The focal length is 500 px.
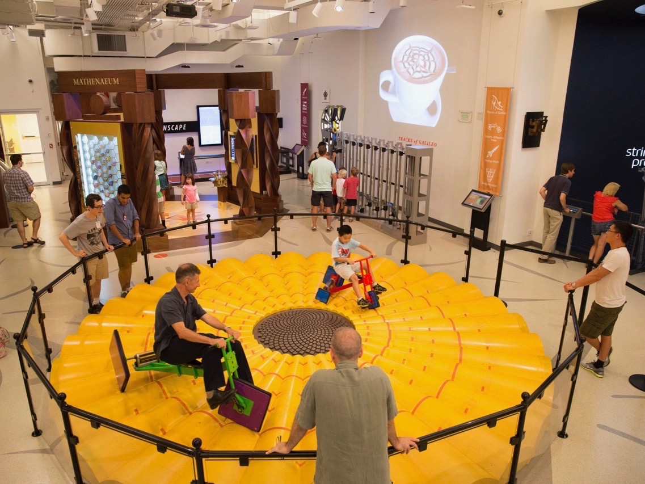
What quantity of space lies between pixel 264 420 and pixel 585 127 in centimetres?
771

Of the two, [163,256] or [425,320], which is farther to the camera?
[163,256]

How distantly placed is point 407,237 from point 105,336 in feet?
15.0

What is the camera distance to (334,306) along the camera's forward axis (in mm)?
6691

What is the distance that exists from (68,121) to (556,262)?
984 centimetres

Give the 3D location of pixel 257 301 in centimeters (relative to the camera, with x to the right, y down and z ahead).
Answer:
(-87, 79, 673)

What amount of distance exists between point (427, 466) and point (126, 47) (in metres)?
14.5

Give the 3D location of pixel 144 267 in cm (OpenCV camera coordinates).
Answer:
(-266, 38, 748)

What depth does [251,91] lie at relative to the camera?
36.0 feet

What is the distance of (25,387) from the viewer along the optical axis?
4.58 m

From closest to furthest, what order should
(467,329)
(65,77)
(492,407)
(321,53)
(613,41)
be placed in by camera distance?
(492,407)
(467,329)
(613,41)
(65,77)
(321,53)

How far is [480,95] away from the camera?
9.57 m

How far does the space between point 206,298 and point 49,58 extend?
12.4 m

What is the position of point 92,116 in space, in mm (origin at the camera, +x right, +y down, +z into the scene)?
(-4643, -2545, 10102)

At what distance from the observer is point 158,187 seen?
11375mm

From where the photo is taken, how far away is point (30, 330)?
4.97 m

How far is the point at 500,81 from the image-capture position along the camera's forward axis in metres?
9.08

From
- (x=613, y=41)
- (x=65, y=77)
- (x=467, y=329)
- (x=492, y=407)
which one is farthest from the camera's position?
(x=65, y=77)

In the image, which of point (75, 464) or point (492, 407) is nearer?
point (75, 464)

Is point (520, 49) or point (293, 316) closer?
point (293, 316)

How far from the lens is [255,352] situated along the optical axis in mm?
5477

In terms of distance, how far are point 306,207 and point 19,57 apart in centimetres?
941

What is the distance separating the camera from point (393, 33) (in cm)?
1186
